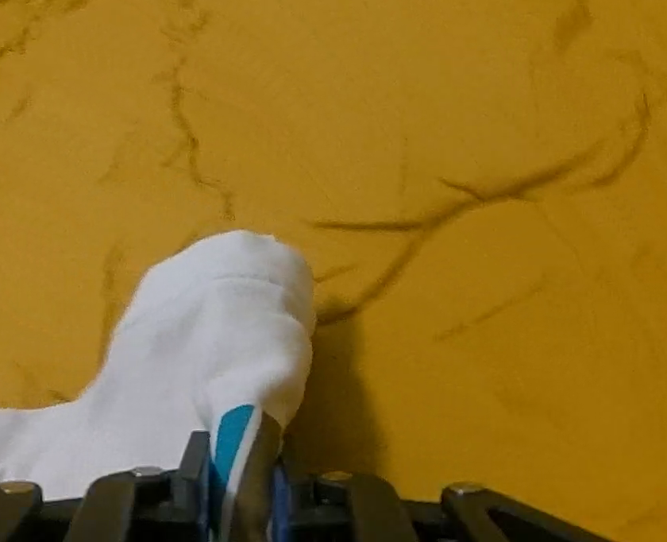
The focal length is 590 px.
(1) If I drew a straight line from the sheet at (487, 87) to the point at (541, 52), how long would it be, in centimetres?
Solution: I'd say 3.2 centimetres.
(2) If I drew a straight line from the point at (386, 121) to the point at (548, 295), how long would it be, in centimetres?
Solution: I'd say 12.6 centimetres.
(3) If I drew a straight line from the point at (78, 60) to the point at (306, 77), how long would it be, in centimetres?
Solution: I'd say 44.6 centimetres.
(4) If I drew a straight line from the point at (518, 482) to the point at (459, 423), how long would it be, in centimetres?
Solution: I'd say 2.8 centimetres.
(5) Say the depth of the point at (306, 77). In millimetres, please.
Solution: Estimated at 331 millimetres.
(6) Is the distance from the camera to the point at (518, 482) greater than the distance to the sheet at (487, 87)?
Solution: no
